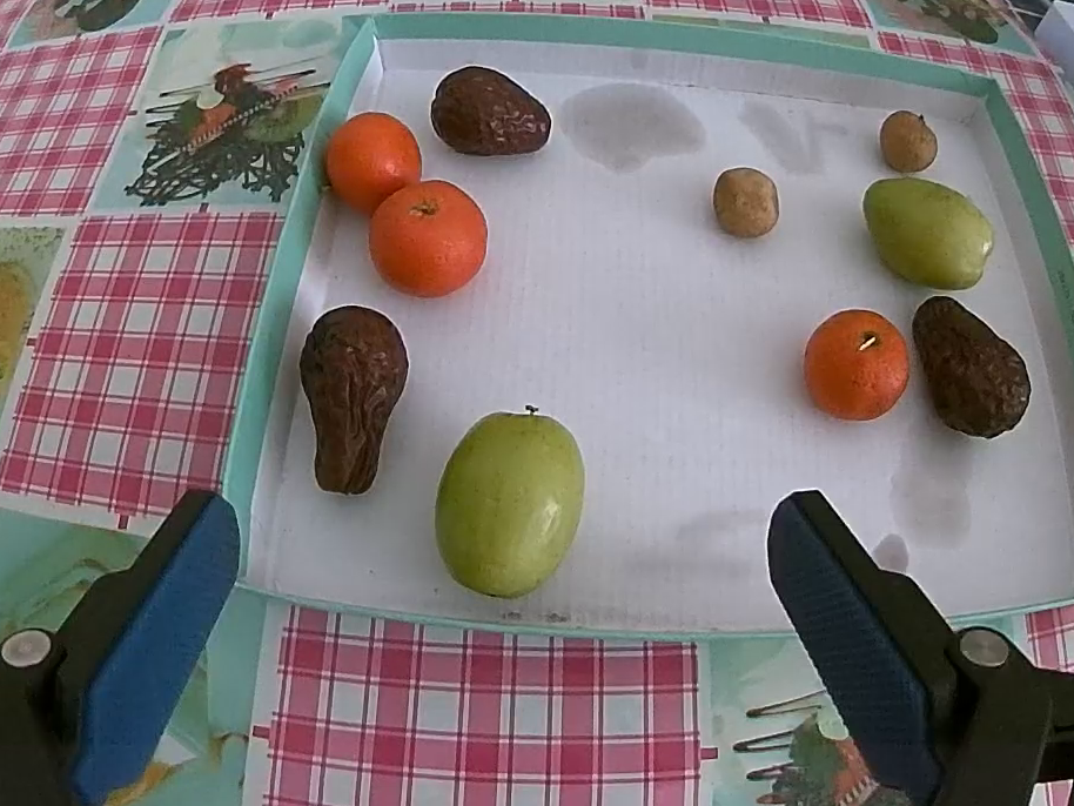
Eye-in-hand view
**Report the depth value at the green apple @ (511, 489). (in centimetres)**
17.7 cm

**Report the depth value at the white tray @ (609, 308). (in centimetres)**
24.0 cm

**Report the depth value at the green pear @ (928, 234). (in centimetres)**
21.8 cm

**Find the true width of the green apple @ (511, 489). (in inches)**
1.4 in

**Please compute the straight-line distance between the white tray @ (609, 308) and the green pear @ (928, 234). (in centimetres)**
11.7 cm

